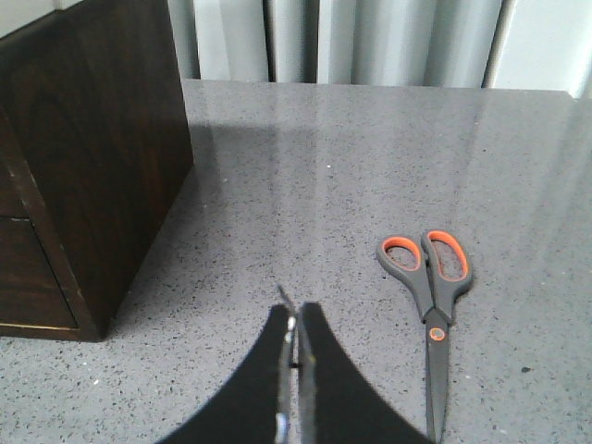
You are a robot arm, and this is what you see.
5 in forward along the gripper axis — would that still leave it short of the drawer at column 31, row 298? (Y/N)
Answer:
Y.
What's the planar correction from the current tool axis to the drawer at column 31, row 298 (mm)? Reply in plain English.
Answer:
To center the drawer at column 31, row 298 on the tool axis, the gripper moves 175 mm left and 88 mm down.
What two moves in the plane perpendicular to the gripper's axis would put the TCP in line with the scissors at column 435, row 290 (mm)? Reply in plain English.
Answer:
To line the gripper up with the scissors at column 435, row 290 in its own frame, it should move 109 mm right and 113 mm down.
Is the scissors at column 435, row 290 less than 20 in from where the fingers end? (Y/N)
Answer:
Y.
